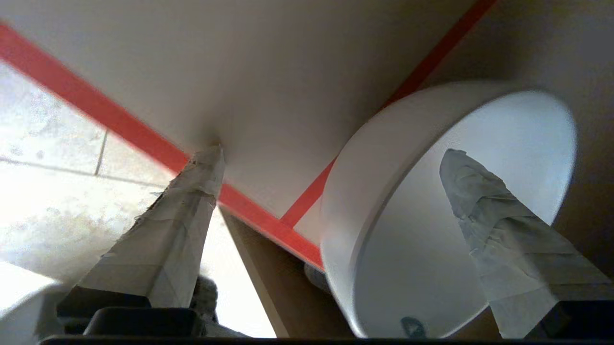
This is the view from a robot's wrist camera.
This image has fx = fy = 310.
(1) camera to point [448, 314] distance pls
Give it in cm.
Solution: roughly 15.4 centimeters
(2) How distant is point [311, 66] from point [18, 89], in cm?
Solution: roughly 55.8 centimeters
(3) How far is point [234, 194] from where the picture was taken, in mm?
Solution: roughly 146 millimeters
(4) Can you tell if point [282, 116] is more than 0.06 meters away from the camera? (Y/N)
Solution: Y
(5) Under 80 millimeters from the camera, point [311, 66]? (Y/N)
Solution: N
